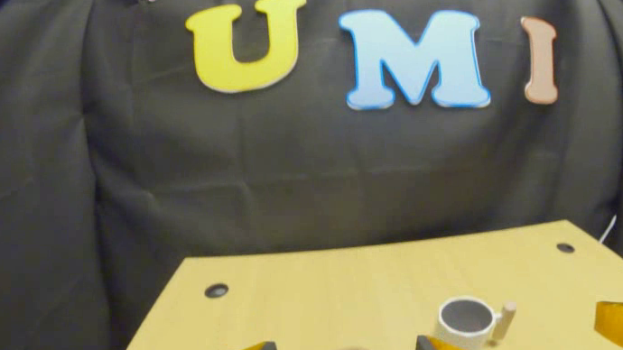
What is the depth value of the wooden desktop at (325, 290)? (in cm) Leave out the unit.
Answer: 52
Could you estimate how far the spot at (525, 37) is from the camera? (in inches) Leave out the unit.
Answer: 24
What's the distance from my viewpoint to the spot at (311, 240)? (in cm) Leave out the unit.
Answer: 79
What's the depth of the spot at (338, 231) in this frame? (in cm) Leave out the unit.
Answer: 78
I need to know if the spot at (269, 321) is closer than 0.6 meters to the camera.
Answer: yes
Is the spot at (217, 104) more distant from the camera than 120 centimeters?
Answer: no
